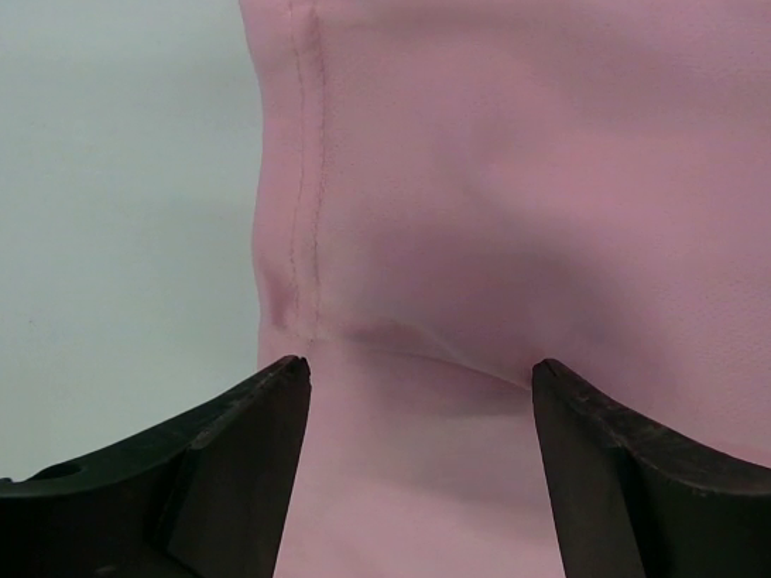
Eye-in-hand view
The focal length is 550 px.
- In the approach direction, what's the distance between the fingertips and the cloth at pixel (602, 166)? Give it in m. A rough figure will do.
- 0.03 meters.
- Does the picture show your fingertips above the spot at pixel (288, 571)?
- Yes.
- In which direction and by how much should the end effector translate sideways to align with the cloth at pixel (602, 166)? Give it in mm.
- Right by 46 millimeters.
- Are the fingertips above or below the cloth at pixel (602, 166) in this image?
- Below.
